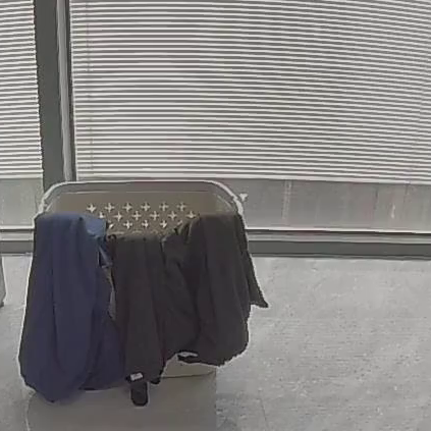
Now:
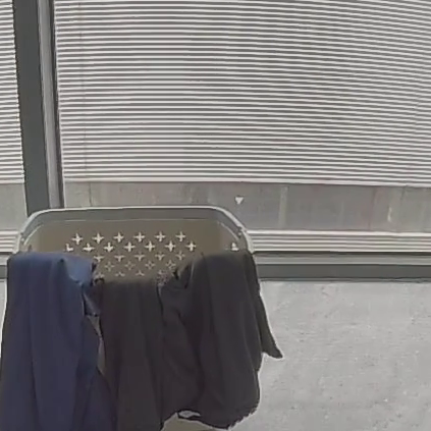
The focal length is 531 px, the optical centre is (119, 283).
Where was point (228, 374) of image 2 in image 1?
[221, 317]
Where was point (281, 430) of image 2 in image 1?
[269, 375]
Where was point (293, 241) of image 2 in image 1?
[286, 221]
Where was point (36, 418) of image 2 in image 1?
[55, 355]
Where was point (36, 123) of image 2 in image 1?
[53, 107]
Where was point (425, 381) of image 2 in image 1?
[401, 340]
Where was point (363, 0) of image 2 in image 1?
[349, 0]
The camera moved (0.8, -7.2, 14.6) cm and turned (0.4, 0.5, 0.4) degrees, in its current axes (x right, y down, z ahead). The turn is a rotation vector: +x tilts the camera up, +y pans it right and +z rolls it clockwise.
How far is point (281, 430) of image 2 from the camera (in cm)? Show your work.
Match in image 1: (269, 375)
Lens distortion: too large to triangulate
Depth ≈ 93.9 cm
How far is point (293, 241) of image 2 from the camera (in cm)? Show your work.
Match in image 1: (286, 221)
Lens distortion: too large to triangulate
Depth ≈ 156.6 cm
